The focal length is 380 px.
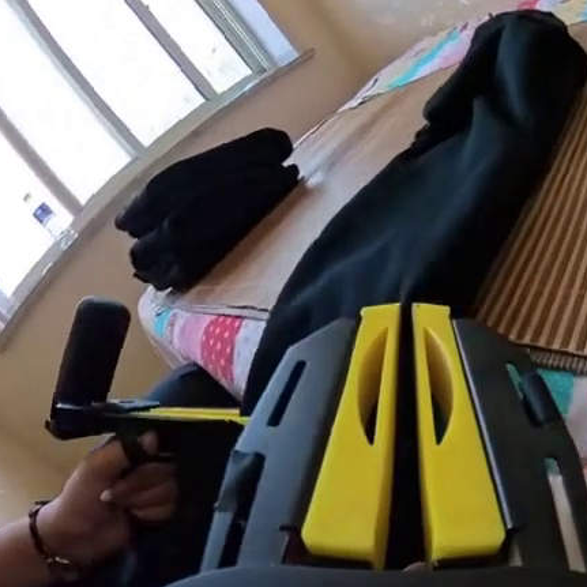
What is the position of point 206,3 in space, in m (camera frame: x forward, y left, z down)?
(1.814, 0.585, -1.585)

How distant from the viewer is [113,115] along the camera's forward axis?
1.658 metres

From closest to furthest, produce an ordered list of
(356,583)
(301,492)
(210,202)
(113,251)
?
(356,583)
(301,492)
(210,202)
(113,251)

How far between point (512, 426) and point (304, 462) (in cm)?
4.4

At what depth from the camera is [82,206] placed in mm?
1606

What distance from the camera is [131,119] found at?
5.604ft

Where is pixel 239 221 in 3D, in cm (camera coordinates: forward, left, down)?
(77.5, 11.3, -14.4)

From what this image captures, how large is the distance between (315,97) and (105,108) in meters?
1.026

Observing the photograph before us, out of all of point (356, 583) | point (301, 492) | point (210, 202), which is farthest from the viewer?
point (210, 202)

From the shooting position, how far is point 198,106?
182.6 cm

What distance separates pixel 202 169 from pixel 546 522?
0.783 m

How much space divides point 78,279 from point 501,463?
5.677 feet

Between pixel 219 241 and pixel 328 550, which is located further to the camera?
pixel 219 241

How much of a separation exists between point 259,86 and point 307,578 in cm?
200.4

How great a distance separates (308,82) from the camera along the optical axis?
1835 mm

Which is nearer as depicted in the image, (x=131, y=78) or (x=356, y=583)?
(x=356, y=583)

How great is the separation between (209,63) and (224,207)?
5.121ft

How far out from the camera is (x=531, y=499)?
0.172ft

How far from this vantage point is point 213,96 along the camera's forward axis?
186.9cm

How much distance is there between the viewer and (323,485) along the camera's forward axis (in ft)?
0.218

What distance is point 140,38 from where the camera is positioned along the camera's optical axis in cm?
167.8

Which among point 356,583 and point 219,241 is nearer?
point 356,583

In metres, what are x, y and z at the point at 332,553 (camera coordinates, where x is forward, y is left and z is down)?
(0.056, -0.004, 0.044)
